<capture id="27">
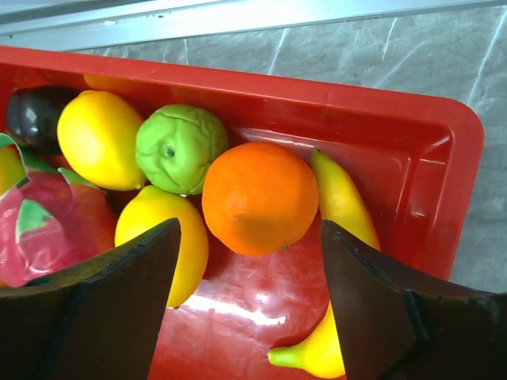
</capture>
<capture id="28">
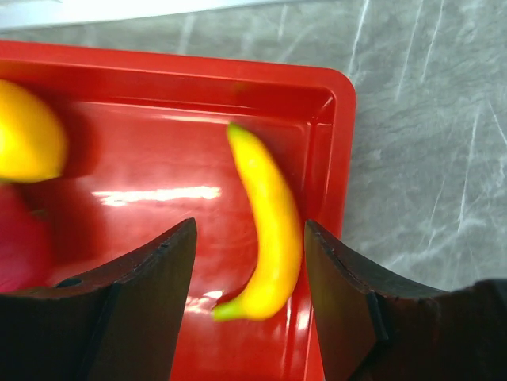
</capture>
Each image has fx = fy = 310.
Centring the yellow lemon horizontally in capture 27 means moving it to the right.
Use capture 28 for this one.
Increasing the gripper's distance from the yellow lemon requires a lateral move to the right.
